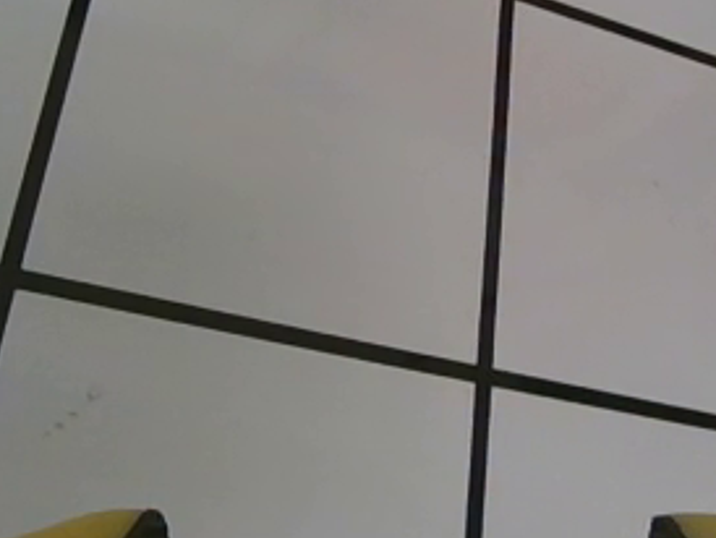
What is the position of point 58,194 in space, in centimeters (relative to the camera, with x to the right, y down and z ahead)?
(-5.8, -1.5, 20.3)

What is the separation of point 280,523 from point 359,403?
2.8 centimetres

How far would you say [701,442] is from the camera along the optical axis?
240mm

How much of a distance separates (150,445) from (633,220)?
127mm

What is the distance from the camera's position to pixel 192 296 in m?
0.207

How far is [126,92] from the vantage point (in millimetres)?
214

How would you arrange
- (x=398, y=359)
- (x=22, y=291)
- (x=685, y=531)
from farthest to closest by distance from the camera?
(x=398, y=359), (x=22, y=291), (x=685, y=531)

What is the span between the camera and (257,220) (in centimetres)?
21.6

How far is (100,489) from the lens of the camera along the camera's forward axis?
0.191 meters

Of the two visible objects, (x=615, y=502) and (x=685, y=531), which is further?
(x=615, y=502)

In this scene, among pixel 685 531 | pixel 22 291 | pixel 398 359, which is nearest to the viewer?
pixel 685 531

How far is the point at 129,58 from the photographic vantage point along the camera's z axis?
0.216 m

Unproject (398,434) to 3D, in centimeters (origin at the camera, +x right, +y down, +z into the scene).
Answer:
(0.8, 3.3, 21.4)

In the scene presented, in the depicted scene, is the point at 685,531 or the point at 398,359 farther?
the point at 398,359

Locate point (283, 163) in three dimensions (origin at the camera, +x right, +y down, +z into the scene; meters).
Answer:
(-0.016, -0.023, 0.222)

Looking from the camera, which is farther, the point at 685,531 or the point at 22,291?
the point at 22,291

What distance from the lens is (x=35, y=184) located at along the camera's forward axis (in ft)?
0.661

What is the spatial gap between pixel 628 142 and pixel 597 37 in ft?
0.097

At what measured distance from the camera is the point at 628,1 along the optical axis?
0.272 meters

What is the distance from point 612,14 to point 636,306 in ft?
0.263

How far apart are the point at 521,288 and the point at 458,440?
38 mm

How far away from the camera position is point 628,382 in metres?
0.238

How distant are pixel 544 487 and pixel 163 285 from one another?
0.091m
